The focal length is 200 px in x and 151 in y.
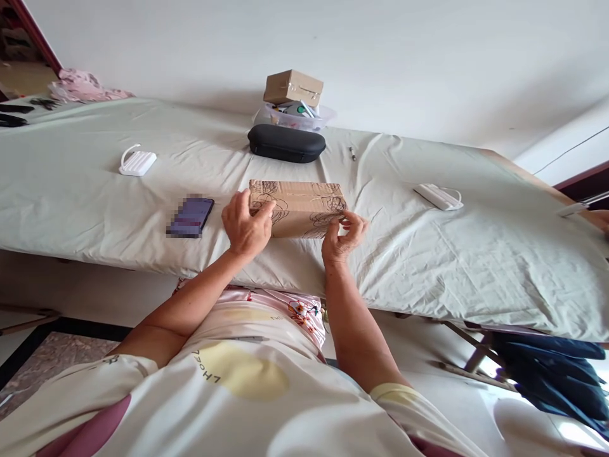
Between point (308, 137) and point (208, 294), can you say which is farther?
point (308, 137)

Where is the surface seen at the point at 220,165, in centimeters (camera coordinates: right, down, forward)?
(-29.6, -29.9, 66.7)

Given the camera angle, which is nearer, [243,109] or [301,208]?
[301,208]

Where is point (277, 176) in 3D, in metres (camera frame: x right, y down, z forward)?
(-0.096, -0.238, 0.695)

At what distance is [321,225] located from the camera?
0.460m

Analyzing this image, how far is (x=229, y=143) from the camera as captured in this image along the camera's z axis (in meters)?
0.812

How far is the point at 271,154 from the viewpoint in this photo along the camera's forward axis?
74.2 cm

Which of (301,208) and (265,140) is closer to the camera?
(301,208)

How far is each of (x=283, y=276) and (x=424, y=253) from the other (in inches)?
15.30

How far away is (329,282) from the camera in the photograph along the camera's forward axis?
0.423 metres

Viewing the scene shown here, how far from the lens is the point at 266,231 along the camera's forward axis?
357mm

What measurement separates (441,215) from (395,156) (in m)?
0.464

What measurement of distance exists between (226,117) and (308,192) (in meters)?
1.014

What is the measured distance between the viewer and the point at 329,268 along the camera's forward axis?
429 millimetres

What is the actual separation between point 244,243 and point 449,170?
1066 mm

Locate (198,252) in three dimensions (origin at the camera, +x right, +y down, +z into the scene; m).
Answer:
(-0.234, 0.072, 0.405)

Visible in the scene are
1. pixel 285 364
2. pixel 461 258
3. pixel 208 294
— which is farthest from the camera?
pixel 461 258

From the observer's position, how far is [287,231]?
45.9cm

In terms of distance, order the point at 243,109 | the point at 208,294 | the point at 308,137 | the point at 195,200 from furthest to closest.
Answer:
the point at 243,109 > the point at 308,137 > the point at 195,200 > the point at 208,294

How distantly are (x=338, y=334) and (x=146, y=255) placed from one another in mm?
425

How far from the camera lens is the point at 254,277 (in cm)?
40.7

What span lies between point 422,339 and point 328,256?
2.980ft

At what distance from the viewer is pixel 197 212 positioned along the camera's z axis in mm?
468
